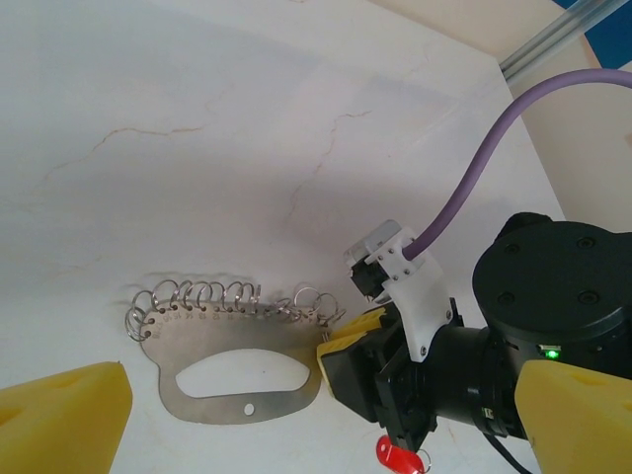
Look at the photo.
Q: Depth estimate for point (562, 45), please.
[a] 145.2 cm
[b] 37.2 cm
[c] 73.5 cm
[d] 18.8 cm
A: [c] 73.5 cm
Q: What's the spatial distance between point (562, 45) and point (562, 293)?
[a] 40.7 cm
[b] 157.6 cm
[c] 310.1 cm
[d] 80.1 cm
A: [d] 80.1 cm
Q: What is the distance between point (440, 86) and point (453, 52), measured point to point?
[a] 23.3 cm
[b] 12.3 cm
A: [b] 12.3 cm
Q: how far apart point (59, 319) and point (560, 171)
[a] 135.1 cm
[b] 51.1 cm
[c] 83.1 cm
A: [c] 83.1 cm
Q: How far back from the lens is point (560, 171)?
[a] 74.7 cm
[b] 33.8 cm
[c] 22.7 cm
[d] 50.3 cm
A: [a] 74.7 cm
Q: Please tell me the depth of point (286, 417) as seen from the camera.
[a] 49.8 cm
[b] 87.4 cm
[c] 28.4 cm
A: [c] 28.4 cm
Q: which one is more distant point (562, 293) or point (453, 52)
[a] point (453, 52)
[b] point (562, 293)
A: [a] point (453, 52)
